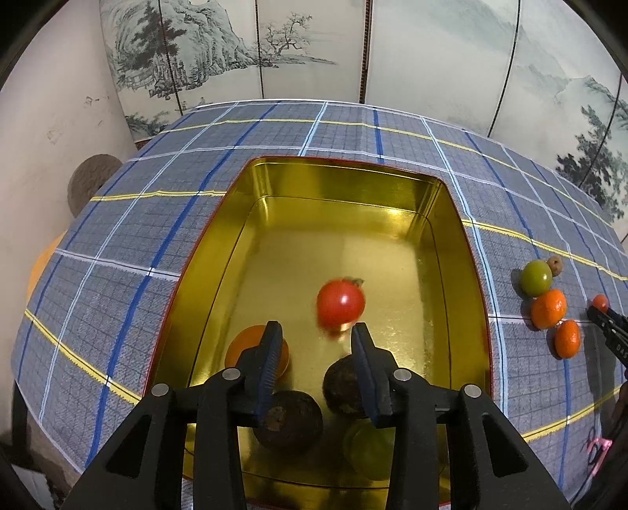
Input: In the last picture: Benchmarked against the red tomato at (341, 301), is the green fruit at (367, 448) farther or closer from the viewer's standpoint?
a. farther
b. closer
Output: b. closer
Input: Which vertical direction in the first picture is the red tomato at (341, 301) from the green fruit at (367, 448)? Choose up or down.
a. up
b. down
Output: a. up
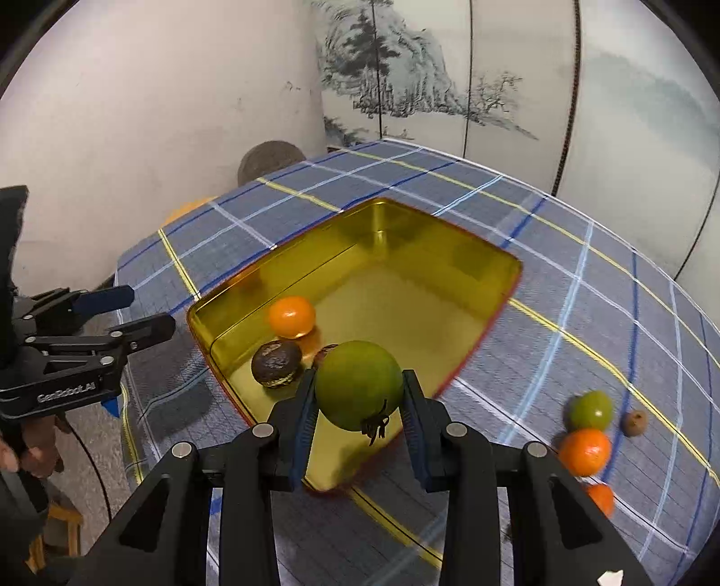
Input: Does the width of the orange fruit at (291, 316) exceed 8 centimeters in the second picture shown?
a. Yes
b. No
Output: b. No
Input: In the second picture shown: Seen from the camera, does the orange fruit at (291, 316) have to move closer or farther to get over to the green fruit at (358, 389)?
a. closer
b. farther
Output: a. closer
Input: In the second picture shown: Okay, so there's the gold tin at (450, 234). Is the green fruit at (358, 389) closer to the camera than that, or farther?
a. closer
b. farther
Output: a. closer
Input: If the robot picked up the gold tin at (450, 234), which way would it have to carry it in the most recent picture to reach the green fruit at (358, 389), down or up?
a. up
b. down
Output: b. down
